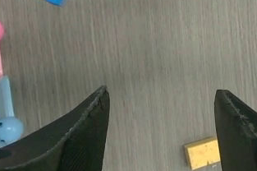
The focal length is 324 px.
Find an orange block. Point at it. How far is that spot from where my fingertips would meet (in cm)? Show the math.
Where the fingertips would meet: at (165, 95), depth ~ 14.9 cm
Orange block: at (202, 154), depth ~ 30.3 cm
Forward = object depth - fingertip depth = 30.3 - 14.9 = 15.4 cm
Right of the fingertips ~ 3.2 cm
Down from the fingertips ~ 7.4 cm
Straight-line distance = sqrt(forward**2 + right**2 + down**2) = sqrt(15.4**2 + 3.2**2 + 7.4**2) = 17.4 cm
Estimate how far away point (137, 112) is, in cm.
29.9
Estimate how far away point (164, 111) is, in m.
0.306
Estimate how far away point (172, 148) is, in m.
0.309
